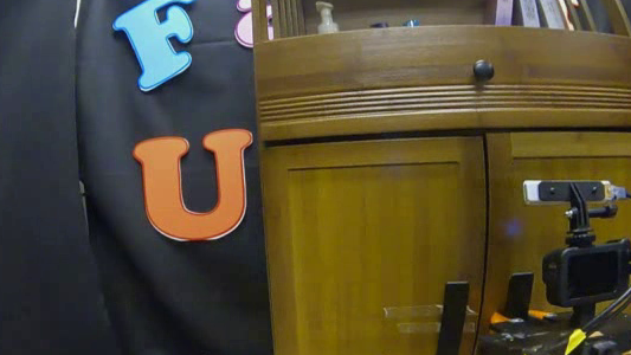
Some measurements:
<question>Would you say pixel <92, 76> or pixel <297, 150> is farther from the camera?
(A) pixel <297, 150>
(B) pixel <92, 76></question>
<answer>(B)</answer>
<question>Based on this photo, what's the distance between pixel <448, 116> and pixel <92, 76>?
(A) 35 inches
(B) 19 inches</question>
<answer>(A)</answer>
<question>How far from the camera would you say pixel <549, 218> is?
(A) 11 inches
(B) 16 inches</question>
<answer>(B)</answer>
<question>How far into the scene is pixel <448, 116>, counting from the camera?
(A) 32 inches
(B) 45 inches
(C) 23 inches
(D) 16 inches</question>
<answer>(D)</answer>
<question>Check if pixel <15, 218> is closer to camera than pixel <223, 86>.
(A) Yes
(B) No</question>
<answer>(A)</answer>
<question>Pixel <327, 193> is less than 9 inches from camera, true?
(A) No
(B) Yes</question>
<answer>(A)</answer>
